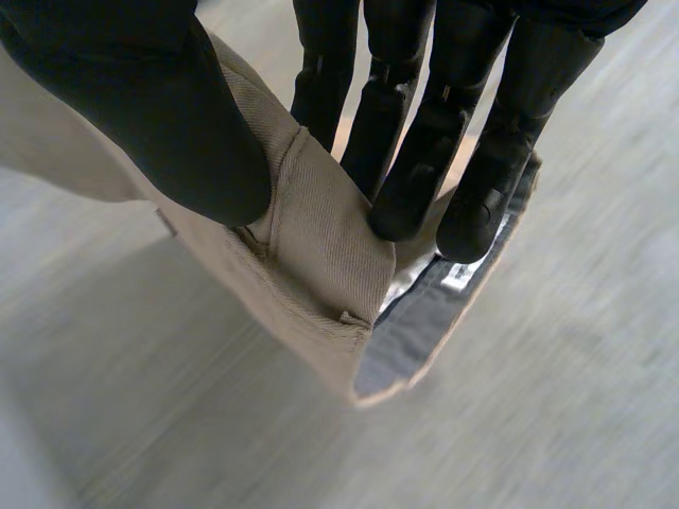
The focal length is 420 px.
* **camera depth of pixel column 88, row 372:** 22 in
* **camera range to pixel column 575, row 264:** 21 in
* **camera depth of pixel column 160, row 303:** 23 in
* **line length pixel column 88, row 372 to pixel column 575, row 264:** 25 in
* **pixel column 592, row 203 camera depth:** 22 in
* **pixel column 617, row 469 or pixel column 605, row 174 in front:** pixel column 617, row 469
